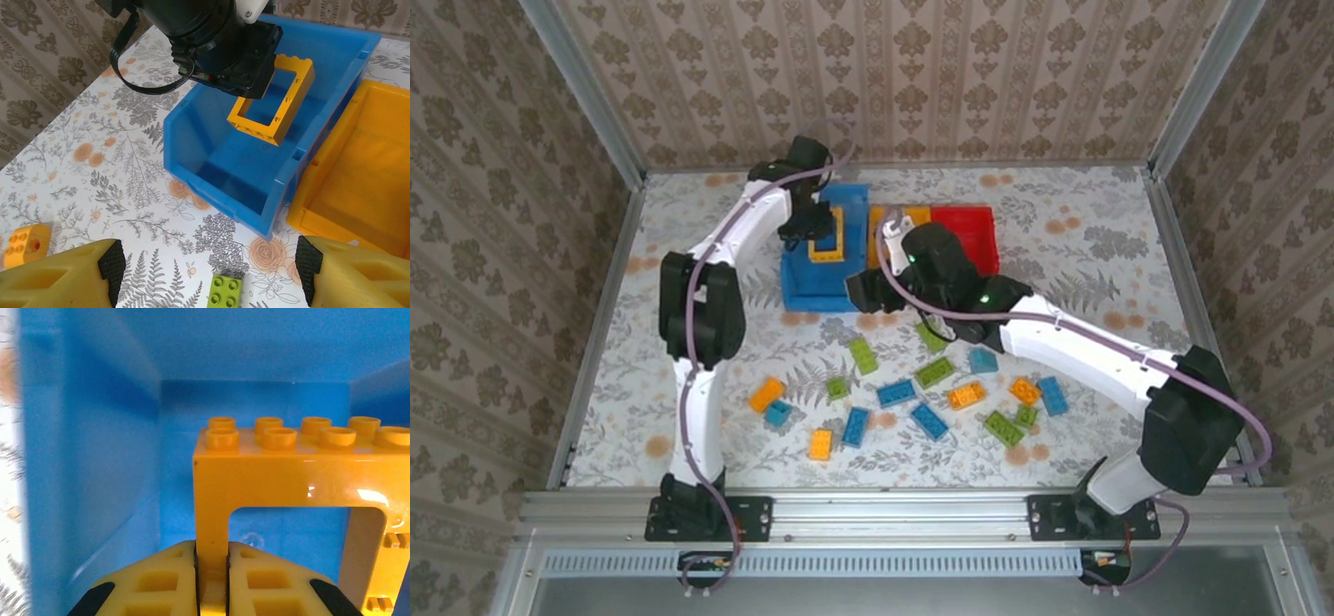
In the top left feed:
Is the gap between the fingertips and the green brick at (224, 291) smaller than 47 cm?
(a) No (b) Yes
b

